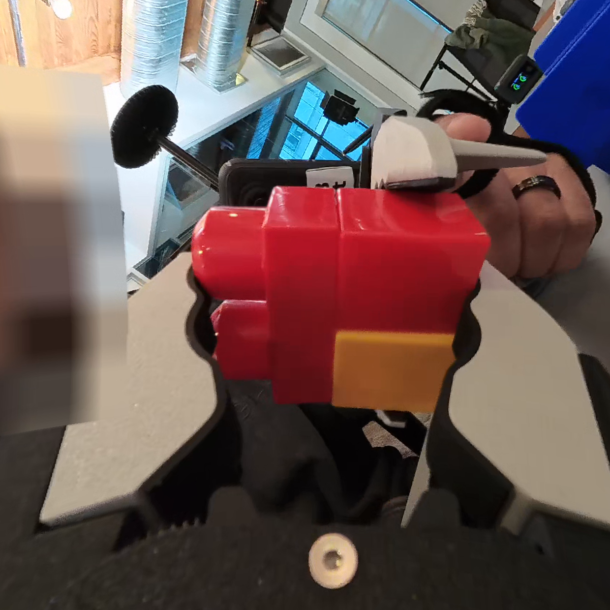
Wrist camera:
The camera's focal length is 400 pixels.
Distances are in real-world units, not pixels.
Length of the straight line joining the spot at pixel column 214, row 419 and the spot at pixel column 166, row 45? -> ~3.70 meters
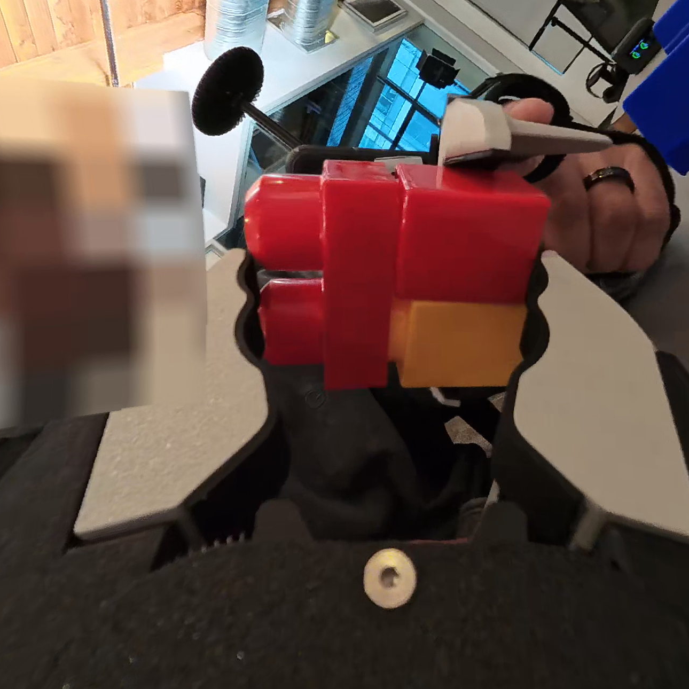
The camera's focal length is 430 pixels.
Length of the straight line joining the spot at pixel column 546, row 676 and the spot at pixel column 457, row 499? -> ~0.49 meters
